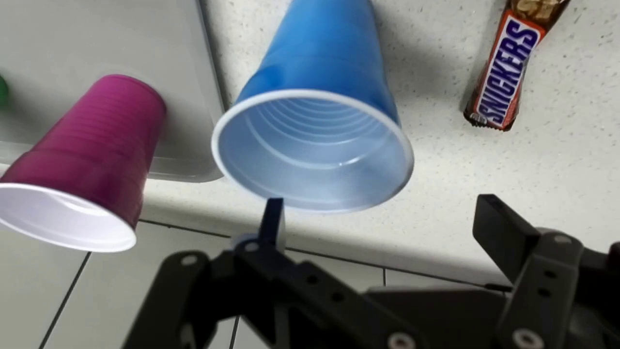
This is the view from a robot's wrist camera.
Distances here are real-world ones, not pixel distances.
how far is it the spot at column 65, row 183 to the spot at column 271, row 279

0.175 metres

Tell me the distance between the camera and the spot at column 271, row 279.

0.094 metres

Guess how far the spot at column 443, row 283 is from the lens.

0.556 metres

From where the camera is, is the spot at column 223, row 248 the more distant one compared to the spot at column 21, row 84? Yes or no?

yes

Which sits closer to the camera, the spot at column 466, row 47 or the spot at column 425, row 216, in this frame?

the spot at column 466, row 47

